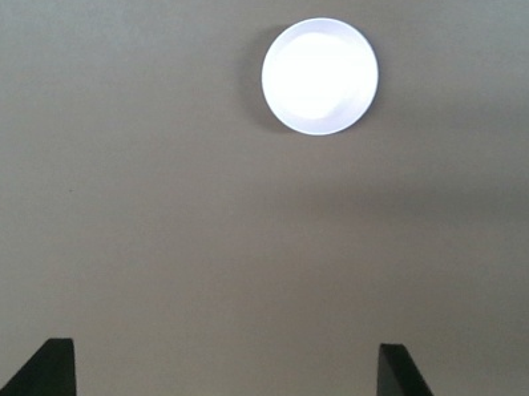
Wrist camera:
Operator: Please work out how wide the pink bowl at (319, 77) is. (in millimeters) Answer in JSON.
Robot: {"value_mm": 125}
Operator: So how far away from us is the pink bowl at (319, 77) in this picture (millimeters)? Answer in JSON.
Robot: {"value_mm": 575}
